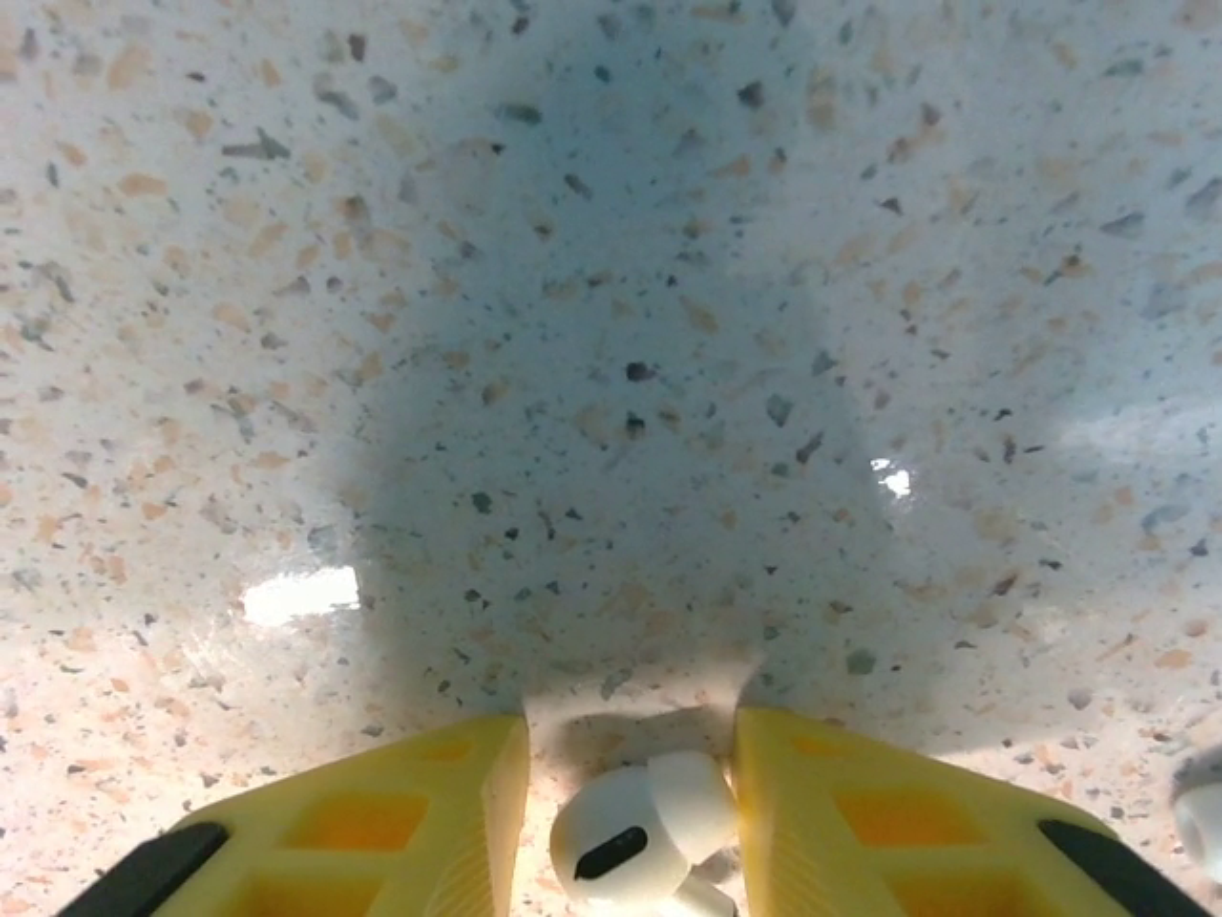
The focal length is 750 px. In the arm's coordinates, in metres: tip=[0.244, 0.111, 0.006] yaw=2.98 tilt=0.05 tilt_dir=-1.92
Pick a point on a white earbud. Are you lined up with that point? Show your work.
White earbud: at (640, 831)
Spot straight below the gripper: (624, 744)
Error right in the picture ~ 0.001 m
Error up in the picture ~ -0.003 m
Picture right, in the arm's axes = (cos(yaw), sin(yaw)) = (cos(2.98), sin(2.98)) = (-0.987, 0.161)
Picture up, in the arm's axes = (-sin(yaw), cos(yaw)) = (-0.161, -0.987)
Move = error right * picture right + error up * picture up = 0.001 * (-0.987, 0.161) + (-0.003) * (-0.161, -0.987) = (-0.001, 0.003) m
Target = tip + move = (0.244, 0.111) + (-0.001, 0.003) = (0.243, 0.114) m
Distance to move = sqrt((-0.001)**2 + 0.003**2) = 0.003 m
Lined up (within 0.02 m)? 0.003 < 0.02, so yes
